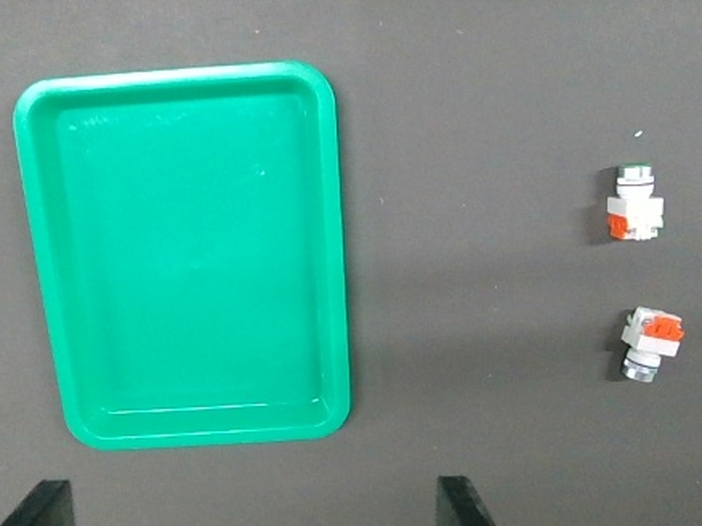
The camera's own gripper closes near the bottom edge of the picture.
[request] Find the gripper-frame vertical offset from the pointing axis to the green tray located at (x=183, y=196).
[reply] 0.105m up.
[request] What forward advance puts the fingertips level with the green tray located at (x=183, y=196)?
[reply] 0.391m.
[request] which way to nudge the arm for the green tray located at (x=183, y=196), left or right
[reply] Left.
